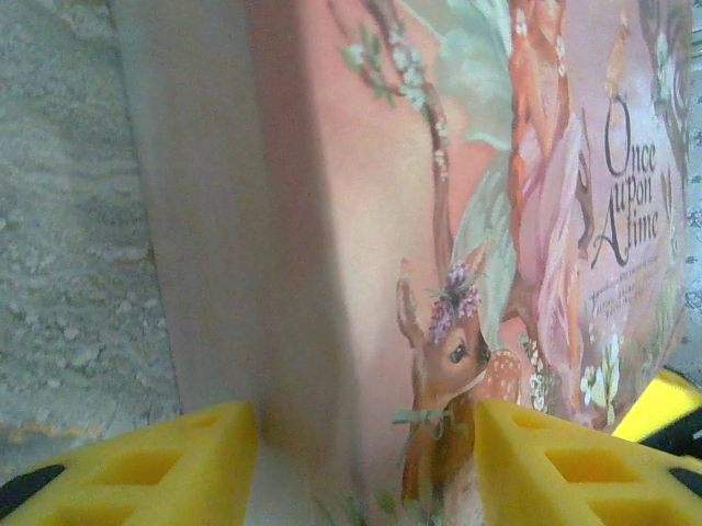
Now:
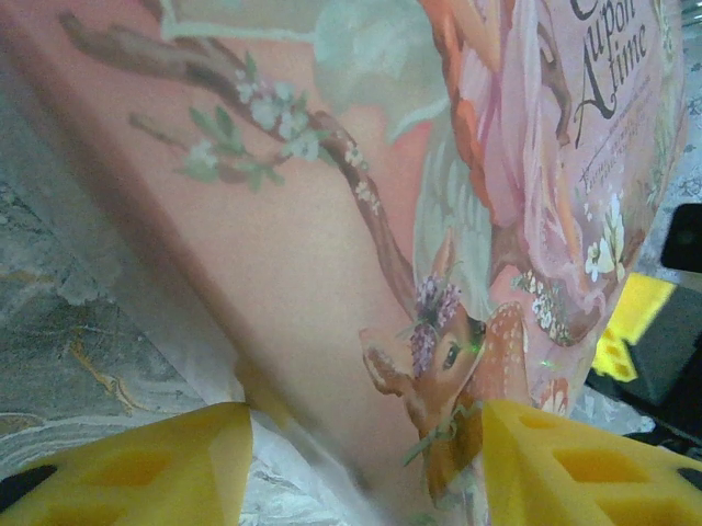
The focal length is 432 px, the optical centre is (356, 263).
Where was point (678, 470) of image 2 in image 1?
on the gripper
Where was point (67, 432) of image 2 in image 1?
out of view
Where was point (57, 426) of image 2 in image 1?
out of view
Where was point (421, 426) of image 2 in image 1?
moved
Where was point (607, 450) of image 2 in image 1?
on the gripper
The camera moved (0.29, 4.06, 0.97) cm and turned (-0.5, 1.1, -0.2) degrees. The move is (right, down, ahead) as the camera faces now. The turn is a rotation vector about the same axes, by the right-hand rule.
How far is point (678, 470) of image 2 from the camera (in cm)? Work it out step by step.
Same point in image 1: it moves with the camera, so can't triangulate
Depth ≈ 6.2 cm
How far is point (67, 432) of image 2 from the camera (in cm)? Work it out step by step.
Same point in image 1: out of view, so can't triangulate
Depth ≈ 11.3 cm
